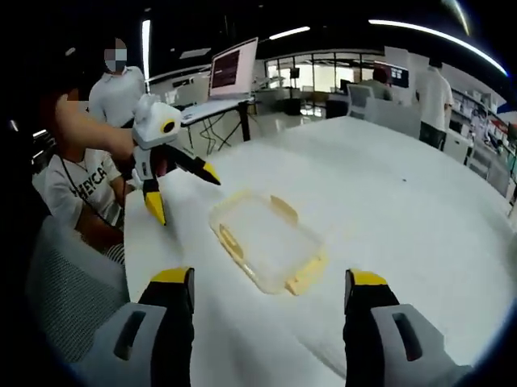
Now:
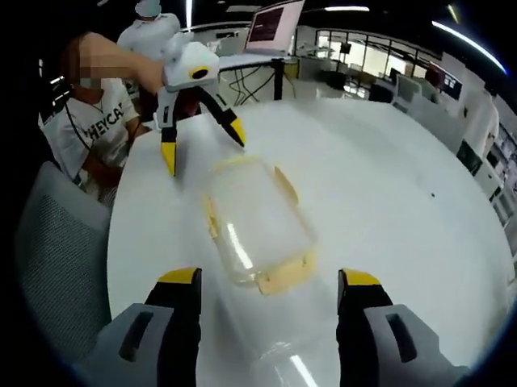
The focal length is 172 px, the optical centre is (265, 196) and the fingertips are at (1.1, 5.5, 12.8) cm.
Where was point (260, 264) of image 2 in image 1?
[284, 272]
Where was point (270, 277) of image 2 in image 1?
[297, 278]
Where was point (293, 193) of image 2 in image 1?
[292, 212]
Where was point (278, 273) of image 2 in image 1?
[303, 272]
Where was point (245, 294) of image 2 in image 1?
[281, 299]
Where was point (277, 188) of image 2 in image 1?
[276, 213]
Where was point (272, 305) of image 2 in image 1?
[306, 300]
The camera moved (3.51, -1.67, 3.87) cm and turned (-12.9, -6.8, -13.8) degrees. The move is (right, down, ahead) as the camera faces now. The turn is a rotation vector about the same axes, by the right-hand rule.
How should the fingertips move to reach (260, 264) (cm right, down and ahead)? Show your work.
In image 1: (284, 272)
Lens distortion: small
Without the rotation = (284, 272) rotated by (12.9, 6.8, 13.8) degrees = (289, 235)
Shift in x = 289 - 260 = 29 px
Pixels from centre = 289 - 265 = 24 px
Depth = (focal length · move right - pixels from centre · move ahead) / shift = (172 · 3.51 - 24 · 3.87) / 29 = (603.72 - 92.88) / 29 = 510.84 / 29 = 17.6 cm
Right of the camera ≈ -0.5 cm
Down from the camera ≈ 7.4 cm
Offset = (right, down, depth) - fingertips = (-0.5, 7.4, 17.6) - (1.1, 5.5, 12.8) = (-1.6, 1.9, 4.8) cm
Would the fingertips close on that exact spot? no
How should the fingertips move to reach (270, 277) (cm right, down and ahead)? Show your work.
In image 1: (297, 278)
Lens distortion: too large to triangulate
Estimated depth ≈ 15.1 cm
Right of the camera ≈ 0.5 cm
Down from the camera ≈ 7.8 cm
Offset = (right, down, depth) - fingertips = (0.5, 7.8, 15.1) - (1.1, 5.5, 12.8) = (-0.6, 2.3, 2.3) cm
Would the fingertips close on that exact spot? no
